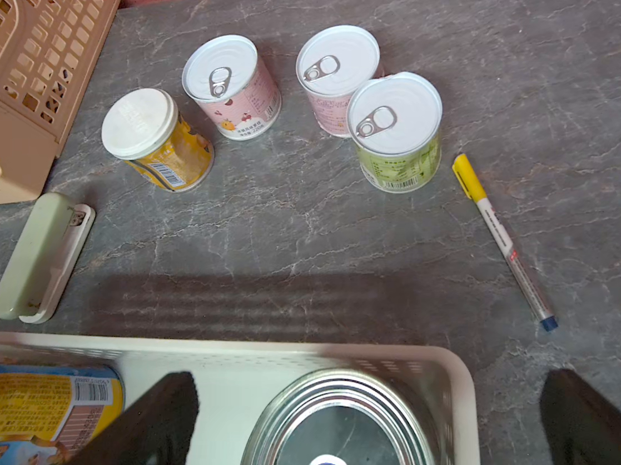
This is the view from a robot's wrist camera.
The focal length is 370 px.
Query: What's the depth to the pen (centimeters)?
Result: roughly 31.8 cm
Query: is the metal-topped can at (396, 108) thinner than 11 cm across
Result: yes
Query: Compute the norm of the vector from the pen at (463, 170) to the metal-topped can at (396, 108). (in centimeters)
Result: roughly 7.8 cm
